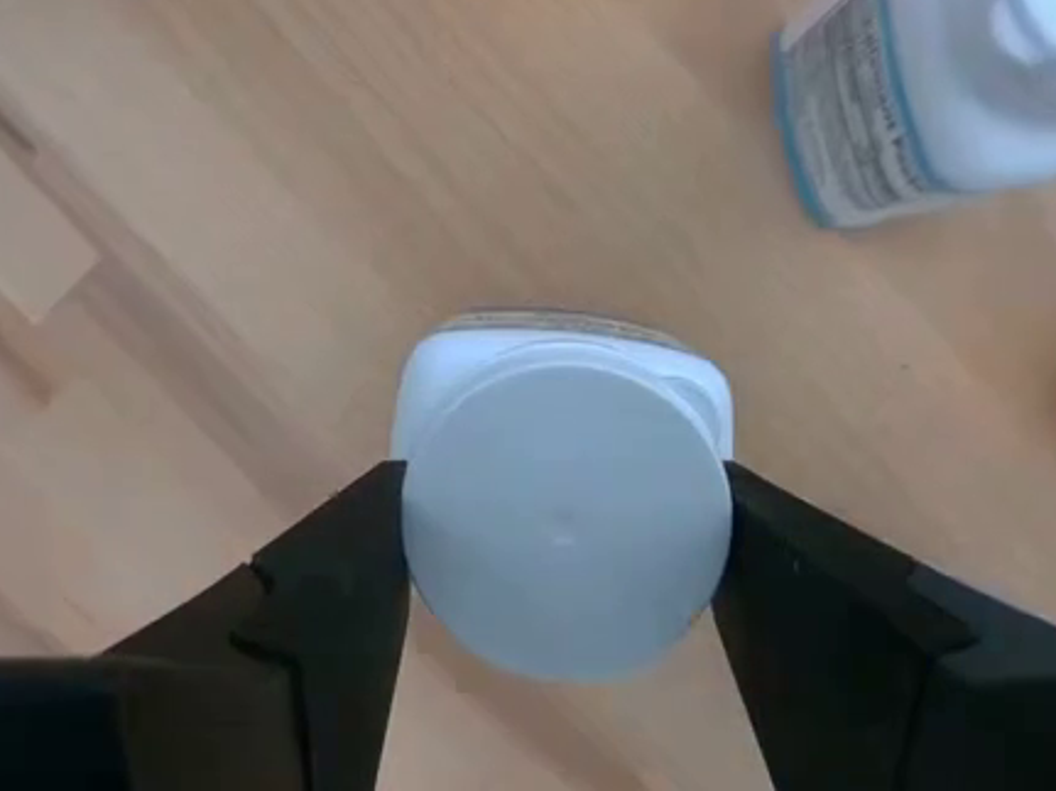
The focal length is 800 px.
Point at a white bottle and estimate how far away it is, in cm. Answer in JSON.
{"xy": [557, 508], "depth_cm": 9.3}
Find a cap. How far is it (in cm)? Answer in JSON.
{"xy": [432, 559], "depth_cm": 9.4}
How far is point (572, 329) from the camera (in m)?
0.110
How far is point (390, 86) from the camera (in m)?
0.187
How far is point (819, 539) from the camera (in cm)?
8.1
